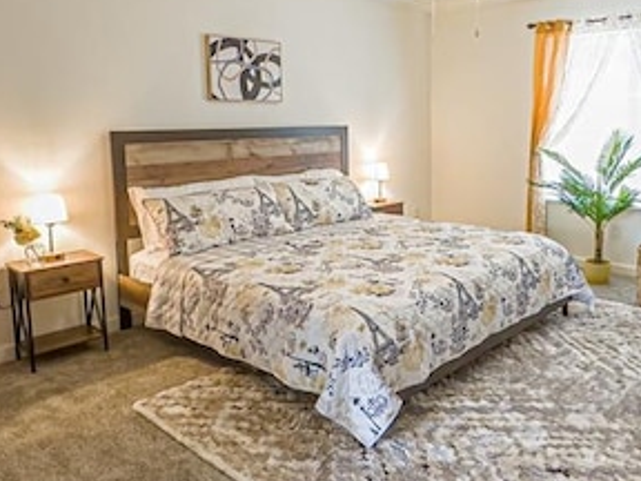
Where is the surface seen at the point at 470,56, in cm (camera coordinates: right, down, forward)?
(150, -183, 557)

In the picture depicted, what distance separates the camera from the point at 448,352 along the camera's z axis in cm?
289

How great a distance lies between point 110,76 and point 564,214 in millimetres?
3843

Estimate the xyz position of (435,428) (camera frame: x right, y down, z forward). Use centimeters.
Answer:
(53, 81, 267)

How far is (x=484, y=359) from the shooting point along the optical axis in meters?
3.31

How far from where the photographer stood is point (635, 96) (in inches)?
176

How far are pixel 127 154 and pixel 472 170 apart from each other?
3252 millimetres

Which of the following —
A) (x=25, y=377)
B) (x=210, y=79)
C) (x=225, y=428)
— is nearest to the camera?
(x=225, y=428)

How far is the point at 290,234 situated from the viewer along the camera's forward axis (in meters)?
4.15

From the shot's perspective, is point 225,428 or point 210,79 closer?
point 225,428

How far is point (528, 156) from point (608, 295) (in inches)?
60.2

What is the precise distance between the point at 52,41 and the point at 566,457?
3543mm

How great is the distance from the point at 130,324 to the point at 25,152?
125cm

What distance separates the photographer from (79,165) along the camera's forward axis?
12.9ft

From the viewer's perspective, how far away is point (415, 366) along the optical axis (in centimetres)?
272

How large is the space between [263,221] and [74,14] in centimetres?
170

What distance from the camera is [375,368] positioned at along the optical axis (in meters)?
2.55

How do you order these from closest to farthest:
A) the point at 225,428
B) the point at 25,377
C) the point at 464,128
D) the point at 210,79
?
the point at 225,428, the point at 25,377, the point at 210,79, the point at 464,128

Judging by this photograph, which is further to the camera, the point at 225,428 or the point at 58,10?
the point at 58,10

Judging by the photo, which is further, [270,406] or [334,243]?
[334,243]

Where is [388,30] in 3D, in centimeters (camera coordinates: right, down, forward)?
(67, -203, 548)

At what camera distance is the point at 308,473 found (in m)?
2.44

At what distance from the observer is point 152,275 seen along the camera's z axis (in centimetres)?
381
